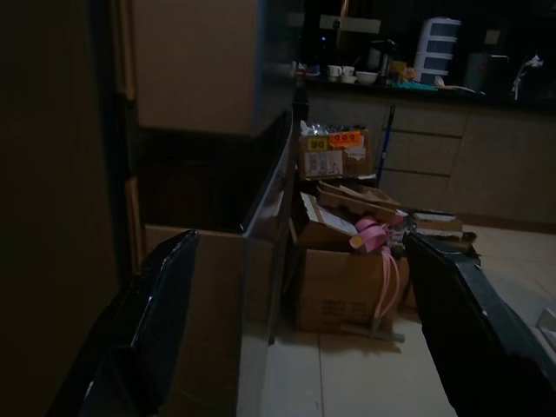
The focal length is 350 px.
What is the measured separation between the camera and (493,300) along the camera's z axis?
0.072m

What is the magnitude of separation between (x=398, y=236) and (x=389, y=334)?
32.3cm

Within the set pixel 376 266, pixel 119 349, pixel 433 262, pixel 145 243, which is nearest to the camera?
pixel 119 349

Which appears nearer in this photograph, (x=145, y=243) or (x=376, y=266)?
(x=145, y=243)

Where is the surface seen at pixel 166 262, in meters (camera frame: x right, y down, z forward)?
(-0.027, 0.013, 0.085)

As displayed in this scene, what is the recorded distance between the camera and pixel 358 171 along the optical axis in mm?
1295

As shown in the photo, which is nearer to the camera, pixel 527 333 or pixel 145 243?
pixel 527 333

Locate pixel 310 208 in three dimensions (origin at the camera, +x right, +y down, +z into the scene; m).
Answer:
(0.106, -0.006, 1.133)

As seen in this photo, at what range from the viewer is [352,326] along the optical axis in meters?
1.153

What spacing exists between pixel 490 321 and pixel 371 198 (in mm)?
1169

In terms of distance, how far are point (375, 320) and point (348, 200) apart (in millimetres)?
395

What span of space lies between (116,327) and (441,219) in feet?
4.515

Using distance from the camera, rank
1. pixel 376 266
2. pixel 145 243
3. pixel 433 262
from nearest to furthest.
pixel 433 262 → pixel 145 243 → pixel 376 266

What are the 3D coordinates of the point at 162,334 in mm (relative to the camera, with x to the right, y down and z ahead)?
(-26, 28, 78)

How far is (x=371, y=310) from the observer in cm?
113.2

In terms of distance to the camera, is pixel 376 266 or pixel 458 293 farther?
pixel 376 266

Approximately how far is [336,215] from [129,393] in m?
1.138

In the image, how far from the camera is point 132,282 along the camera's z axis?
8.2 centimetres

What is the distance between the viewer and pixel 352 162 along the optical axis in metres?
1.286

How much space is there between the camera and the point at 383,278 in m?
1.091

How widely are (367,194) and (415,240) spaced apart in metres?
1.276

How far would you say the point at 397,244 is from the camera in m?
1.148

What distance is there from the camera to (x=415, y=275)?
98 millimetres
